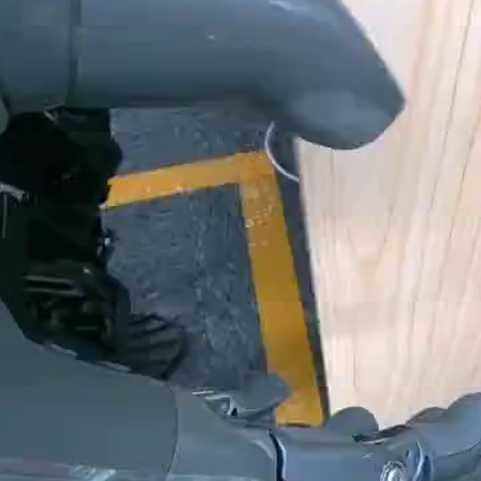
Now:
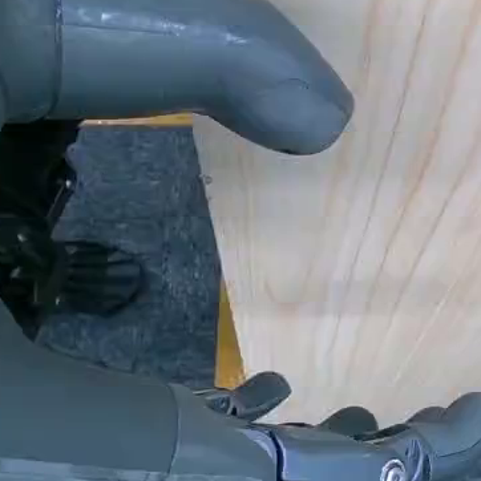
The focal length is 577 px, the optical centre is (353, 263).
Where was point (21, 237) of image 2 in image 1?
[87, 270]
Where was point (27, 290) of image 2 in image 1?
[99, 326]
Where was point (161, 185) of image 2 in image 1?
[184, 249]
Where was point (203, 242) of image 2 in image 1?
[237, 294]
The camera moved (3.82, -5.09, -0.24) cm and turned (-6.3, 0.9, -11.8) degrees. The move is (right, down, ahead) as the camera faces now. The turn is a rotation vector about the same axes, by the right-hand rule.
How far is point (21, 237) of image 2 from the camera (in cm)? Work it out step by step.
In image 1: (87, 270)
Lens distortion: small
Without the rotation = (87, 270) rotated by (6.3, -0.9, 11.8) degrees = (84, 150)
Shift in y = 150 − 237 = -87 px
Pixels from centre = 150 − 263 = -113 px
Depth = (focal length × move down − pixels from centre × move ahead) / shift = (577 × (-5.09) − (-113) × (-0.24)) / (-87) = (-2936.93 − 27.12) / (-87) = -2964.05 / (-87) = 34.1 cm
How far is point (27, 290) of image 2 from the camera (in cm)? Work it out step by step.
In image 1: (99, 326)
Lens distortion: small
Without the rotation = (99, 326) rotated by (6.3, -0.9, 11.8) degrees = (87, 209)
Shift in y = 209 − 290 = -81 px
Pixels from centre = 209 − 263 = -54 px
Depth = (focal length × move down − pixels from centre × move ahead) / shift = (577 × (-5.09) − (-54) × (-0.24)) / (-81) = (-2936.93 − 12.96) / (-81) = -2949.89 / (-81) = 36.4 cm
